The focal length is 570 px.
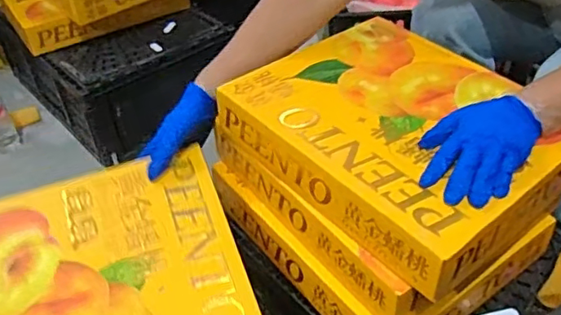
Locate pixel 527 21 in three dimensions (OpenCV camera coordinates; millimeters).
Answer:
(439, -242, 990)

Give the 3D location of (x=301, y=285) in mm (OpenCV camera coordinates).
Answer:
(29, 176, 787)

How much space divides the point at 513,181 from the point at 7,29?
1369mm

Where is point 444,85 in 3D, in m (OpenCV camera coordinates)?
(0.232, -0.103, 0.794)

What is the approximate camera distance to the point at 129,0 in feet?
4.356

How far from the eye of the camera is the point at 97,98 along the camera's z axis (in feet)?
4.198

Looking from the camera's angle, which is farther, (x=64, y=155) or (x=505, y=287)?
(x=64, y=155)

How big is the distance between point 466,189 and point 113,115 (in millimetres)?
926

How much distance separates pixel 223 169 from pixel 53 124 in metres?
0.821

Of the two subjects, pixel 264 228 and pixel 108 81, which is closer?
pixel 264 228

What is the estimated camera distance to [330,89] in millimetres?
772

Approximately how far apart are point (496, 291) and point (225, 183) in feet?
1.396

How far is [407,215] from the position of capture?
0.606 metres

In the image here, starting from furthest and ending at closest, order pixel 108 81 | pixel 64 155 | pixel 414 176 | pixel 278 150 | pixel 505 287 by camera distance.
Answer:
pixel 64 155
pixel 108 81
pixel 505 287
pixel 278 150
pixel 414 176

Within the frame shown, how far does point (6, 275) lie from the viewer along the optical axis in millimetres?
711

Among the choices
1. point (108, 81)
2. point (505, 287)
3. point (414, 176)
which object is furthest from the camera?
point (108, 81)

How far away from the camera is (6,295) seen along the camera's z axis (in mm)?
695

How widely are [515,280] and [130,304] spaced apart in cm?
53.3

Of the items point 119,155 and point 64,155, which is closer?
point 119,155

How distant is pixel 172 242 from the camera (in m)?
0.737

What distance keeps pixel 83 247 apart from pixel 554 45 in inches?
33.53

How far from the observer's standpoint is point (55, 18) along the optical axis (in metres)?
1.349

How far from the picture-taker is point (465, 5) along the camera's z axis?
0.925m
